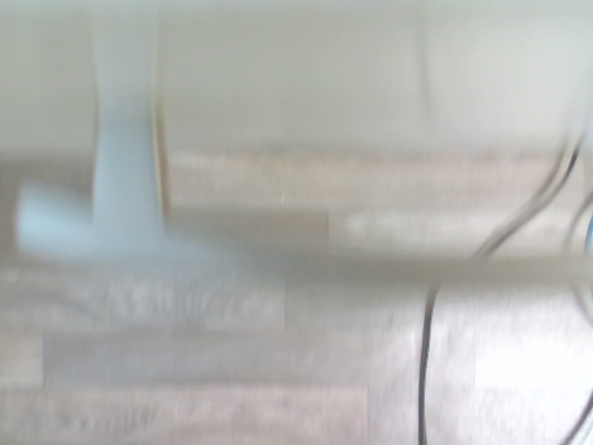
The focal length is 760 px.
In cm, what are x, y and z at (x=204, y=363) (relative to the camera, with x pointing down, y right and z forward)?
(16.3, -10.7, 88.9)

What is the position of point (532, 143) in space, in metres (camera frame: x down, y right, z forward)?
(-0.092, 0.273, 0.904)

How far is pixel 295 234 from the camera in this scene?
2.929 ft

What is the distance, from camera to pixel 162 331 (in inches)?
34.86

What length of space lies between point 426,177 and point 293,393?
29.4 cm

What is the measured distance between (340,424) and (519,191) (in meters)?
0.339

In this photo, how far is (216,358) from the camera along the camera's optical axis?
890mm

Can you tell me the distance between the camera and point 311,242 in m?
0.889

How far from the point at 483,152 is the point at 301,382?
0.340 metres

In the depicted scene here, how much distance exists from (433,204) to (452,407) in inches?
9.27

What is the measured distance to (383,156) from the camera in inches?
35.23

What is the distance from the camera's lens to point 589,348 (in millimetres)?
914

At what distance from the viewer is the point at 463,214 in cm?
90.2

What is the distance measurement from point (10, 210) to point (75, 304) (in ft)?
0.430

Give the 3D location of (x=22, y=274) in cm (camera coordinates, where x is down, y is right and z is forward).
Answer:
(6.1, -31.6, 87.5)

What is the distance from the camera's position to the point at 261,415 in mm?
894

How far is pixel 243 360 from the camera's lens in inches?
35.09

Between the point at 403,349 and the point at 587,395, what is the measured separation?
0.709 feet
